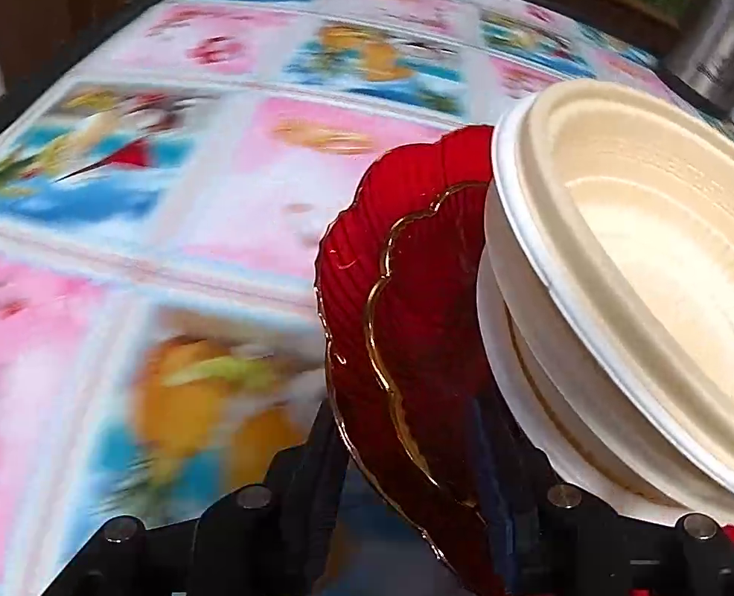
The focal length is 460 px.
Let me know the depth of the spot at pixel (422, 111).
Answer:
roughly 271 millimeters
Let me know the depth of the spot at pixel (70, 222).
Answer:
roughly 180 millimeters
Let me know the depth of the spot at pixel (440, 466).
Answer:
roughly 110 millimeters
